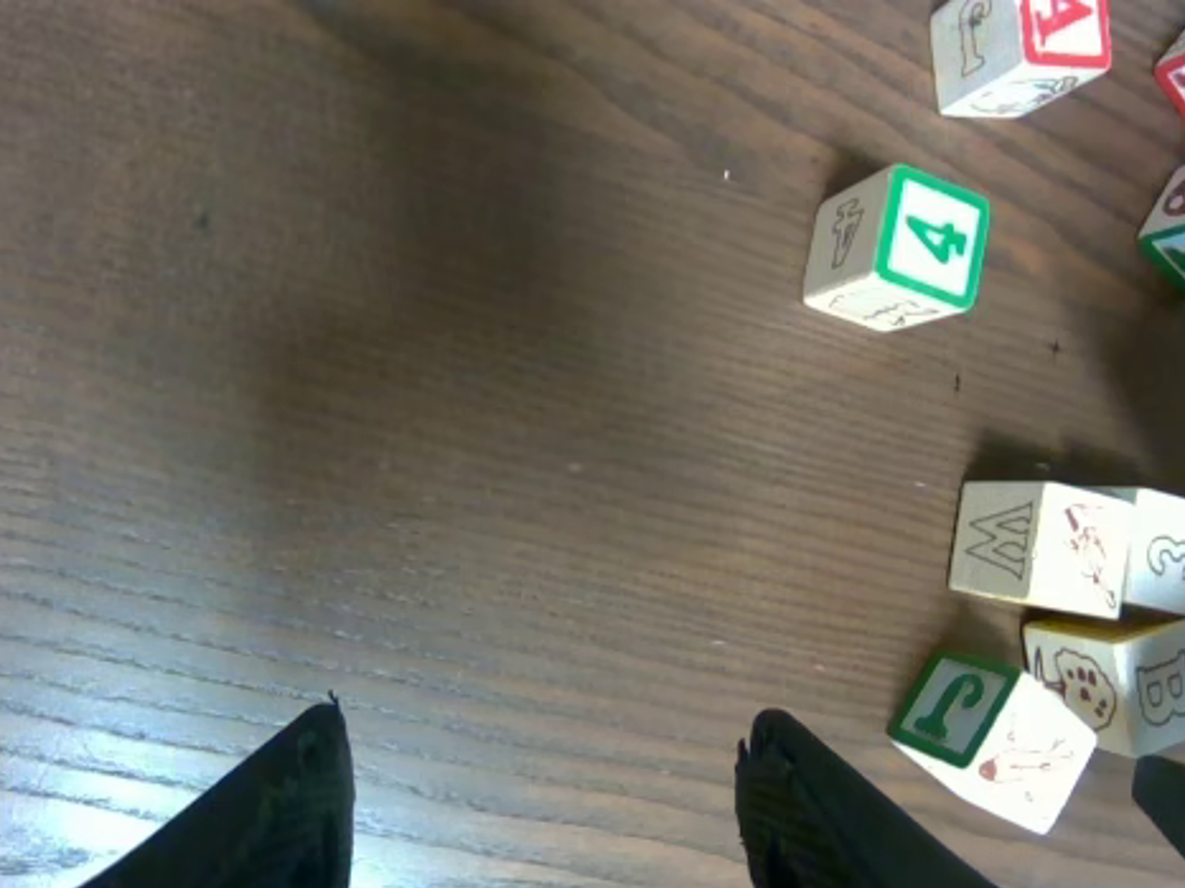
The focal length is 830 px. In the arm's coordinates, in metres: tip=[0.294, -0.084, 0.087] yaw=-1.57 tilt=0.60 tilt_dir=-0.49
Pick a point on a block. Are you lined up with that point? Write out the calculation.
Block: at (901, 230)
Going straight down, the gripper lands at: (411, 631)
Error right in the image ≈ 0.108 m
Error up in the image ≈ 0.094 m
Image right, in the arm's axes = (cos(yaw), sin(yaw)) = (cos(-1.57), sin(-1.57)) = (0.001, -1.000)
Image up, in the arm's axes = (-sin(yaw), cos(yaw)) = (1.000, 0.001)
Move = error right × image right + error up × image up = 0.108 × (0.001, -1.000) + 0.094 × (1.000, 0.001) = (0.094, -0.108) m
New position = tip + move = (0.294, -0.084) + (0.094, -0.108) = (0.388, -0.192) m
Length of the move = √(0.094² + (-0.108)²) = 0.143 m
Lined up (within 0.02 m)? 0.143 ≥ 0.02, so no
